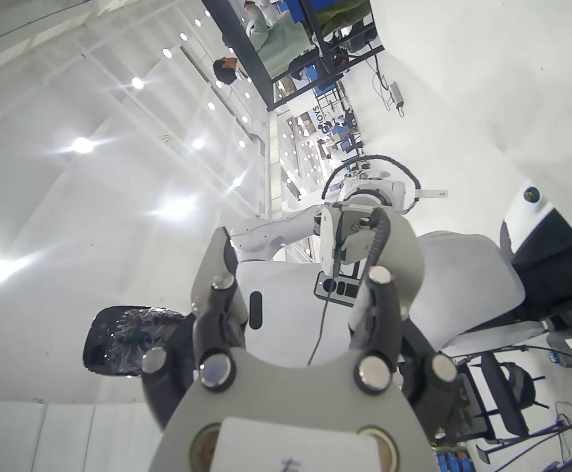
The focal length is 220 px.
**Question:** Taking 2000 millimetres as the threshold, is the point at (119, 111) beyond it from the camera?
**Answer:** Yes.

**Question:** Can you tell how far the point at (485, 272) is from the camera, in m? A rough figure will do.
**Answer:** About 0.35 metres from the camera.

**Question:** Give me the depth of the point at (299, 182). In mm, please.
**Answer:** That's 6139 millimetres.

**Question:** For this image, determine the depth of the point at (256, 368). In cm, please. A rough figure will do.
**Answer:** Roughly 6 centimetres from the viewpoint.

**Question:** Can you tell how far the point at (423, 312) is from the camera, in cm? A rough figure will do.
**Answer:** The point at (423, 312) sits about 35 centimetres away.

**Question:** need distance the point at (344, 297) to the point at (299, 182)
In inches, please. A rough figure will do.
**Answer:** Best guess: 237 inches.

